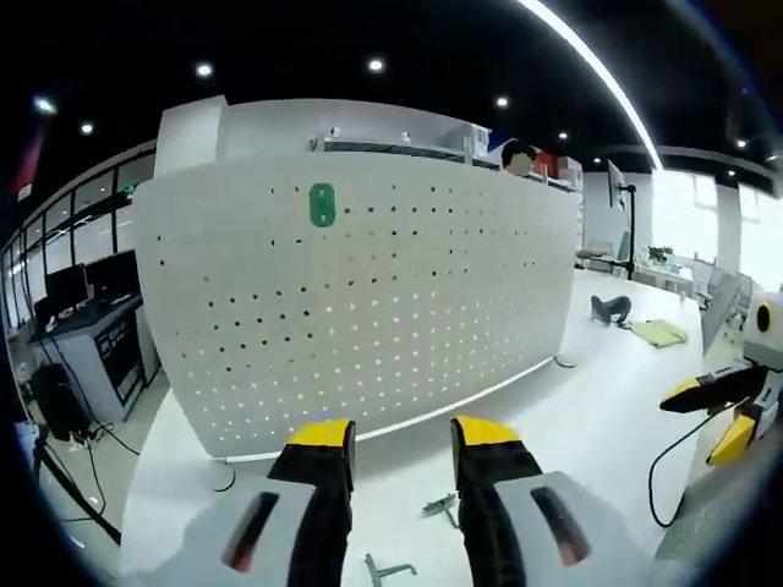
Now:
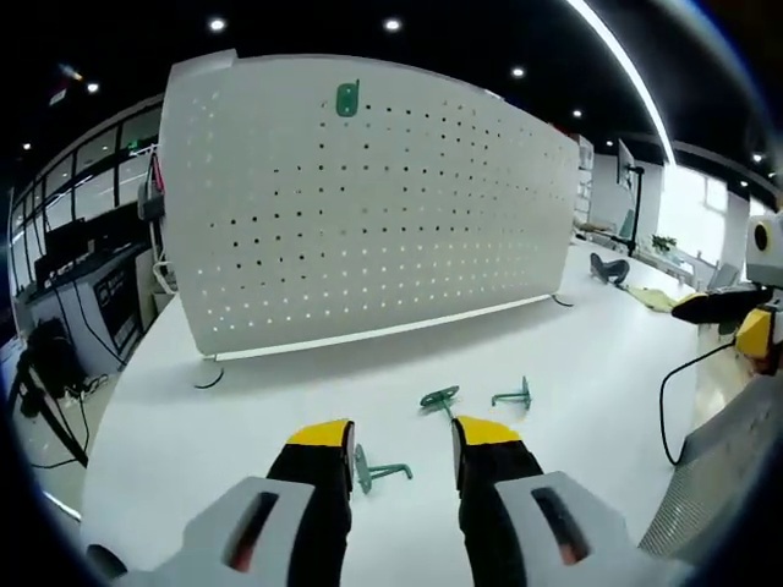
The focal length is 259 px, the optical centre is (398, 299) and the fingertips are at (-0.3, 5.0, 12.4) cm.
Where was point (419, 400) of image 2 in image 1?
[421, 507]
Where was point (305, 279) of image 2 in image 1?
[297, 379]
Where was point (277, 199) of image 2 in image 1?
[257, 303]
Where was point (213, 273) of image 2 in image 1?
[204, 376]
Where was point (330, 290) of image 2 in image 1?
[325, 388]
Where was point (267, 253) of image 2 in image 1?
[255, 357]
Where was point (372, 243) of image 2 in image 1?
[363, 339]
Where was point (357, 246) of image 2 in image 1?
[348, 343]
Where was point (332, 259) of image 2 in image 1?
[322, 359]
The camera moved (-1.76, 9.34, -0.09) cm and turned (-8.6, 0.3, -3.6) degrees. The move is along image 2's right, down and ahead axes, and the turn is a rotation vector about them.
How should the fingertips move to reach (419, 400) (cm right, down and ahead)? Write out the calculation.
In image 1: (421, 507)
Lens distortion: too large to triangulate
Estimated depth ≈ 26.3 cm
Right of the camera ≈ 2.2 cm
Down from the camera ≈ 10.8 cm
Offset = (right, down, depth) - fingertips = (2.2, 10.8, 26.3) - (-0.3, 5.0, 12.4) = (2.5, 5.8, 13.9) cm
If I closed now, would that point be between the fingertips? no
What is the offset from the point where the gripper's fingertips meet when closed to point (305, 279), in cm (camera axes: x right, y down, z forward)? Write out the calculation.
In image 1: (297, 379)
Lens distortion: too large to triangulate
Estimated depth ≈ 29.9 cm
Right of the camera ≈ -11.3 cm
Down from the camera ≈ -2.4 cm
Offset = (right, down, depth) - fingertips = (-11.3, -2.4, 29.9) - (-0.3, 5.0, 12.4) = (-11.0, -7.4, 17.5) cm
If I closed now, would that point be between the fingertips? no
